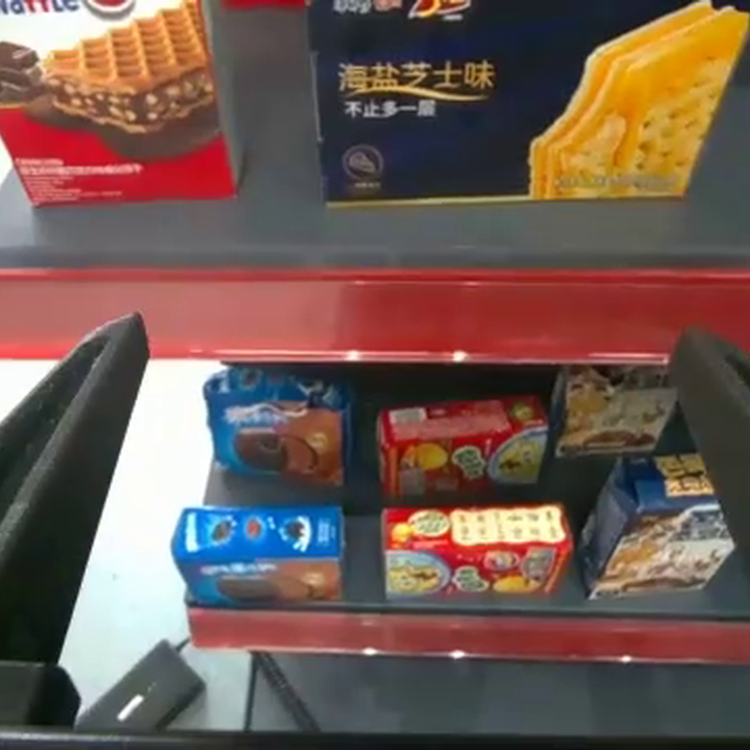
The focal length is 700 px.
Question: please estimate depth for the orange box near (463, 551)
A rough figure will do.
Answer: 555 mm.

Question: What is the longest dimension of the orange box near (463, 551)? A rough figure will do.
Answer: 147 mm.

